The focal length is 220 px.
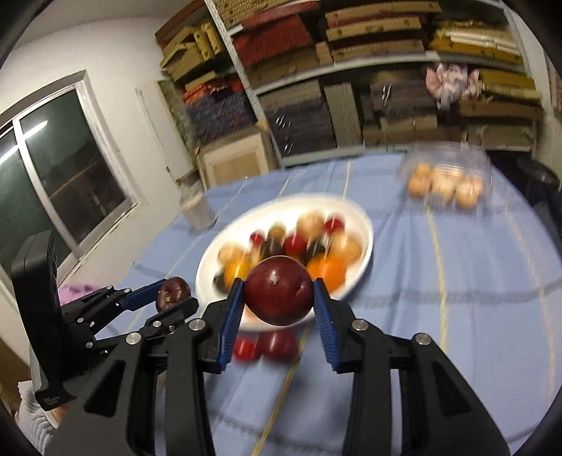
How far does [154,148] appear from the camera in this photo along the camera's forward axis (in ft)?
4.202

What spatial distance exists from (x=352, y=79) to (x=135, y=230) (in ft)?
5.414

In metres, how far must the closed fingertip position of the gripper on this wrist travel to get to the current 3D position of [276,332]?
0.085

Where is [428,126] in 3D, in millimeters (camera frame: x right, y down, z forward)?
(838, -581, 876)

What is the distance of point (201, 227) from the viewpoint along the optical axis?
0.494m

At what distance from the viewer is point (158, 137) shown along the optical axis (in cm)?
129.0

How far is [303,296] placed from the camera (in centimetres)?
10.7

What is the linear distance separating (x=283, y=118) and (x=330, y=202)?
1101mm

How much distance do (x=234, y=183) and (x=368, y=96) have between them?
1.089 metres

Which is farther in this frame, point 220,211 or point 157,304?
point 220,211

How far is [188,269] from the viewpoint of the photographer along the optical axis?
39.2 centimetres

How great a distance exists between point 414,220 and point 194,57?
1694 millimetres

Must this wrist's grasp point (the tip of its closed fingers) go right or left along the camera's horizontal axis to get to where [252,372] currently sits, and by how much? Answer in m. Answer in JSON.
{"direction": "left", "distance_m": 0.029}

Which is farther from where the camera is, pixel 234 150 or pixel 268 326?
pixel 234 150

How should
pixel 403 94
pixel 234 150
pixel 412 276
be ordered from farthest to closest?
pixel 234 150 > pixel 403 94 > pixel 412 276

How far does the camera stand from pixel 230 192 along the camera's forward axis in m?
0.639

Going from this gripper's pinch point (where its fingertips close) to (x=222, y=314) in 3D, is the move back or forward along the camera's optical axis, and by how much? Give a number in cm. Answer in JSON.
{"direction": "back", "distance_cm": 4.5}

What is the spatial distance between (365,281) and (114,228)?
1.431 m

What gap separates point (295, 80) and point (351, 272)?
1206 mm

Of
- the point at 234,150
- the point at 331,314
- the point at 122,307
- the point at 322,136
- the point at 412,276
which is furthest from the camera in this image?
the point at 234,150

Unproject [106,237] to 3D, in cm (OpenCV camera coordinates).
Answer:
(-106.9, 4.2, 104.2)

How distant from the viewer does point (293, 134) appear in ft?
4.181

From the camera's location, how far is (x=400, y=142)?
1.002 m

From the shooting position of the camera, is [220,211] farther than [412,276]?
Yes

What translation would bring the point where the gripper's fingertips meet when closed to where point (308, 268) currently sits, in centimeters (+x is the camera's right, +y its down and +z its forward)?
(3.3, 0.4, 10.4)

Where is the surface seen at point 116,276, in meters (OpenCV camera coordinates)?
(-1.027, 0.288, 1.070)

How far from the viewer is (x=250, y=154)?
52.28 inches
